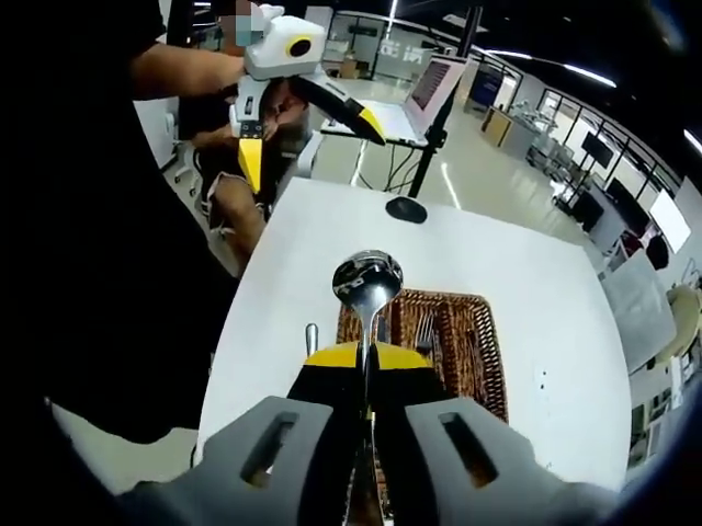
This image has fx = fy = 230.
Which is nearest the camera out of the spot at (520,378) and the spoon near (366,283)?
spoon near (366,283)

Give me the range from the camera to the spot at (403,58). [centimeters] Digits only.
459.7

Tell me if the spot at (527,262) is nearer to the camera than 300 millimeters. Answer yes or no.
No.

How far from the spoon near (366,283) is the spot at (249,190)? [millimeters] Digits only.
647

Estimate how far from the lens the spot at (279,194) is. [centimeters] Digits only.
85.7

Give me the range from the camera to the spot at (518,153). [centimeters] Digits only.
381.0

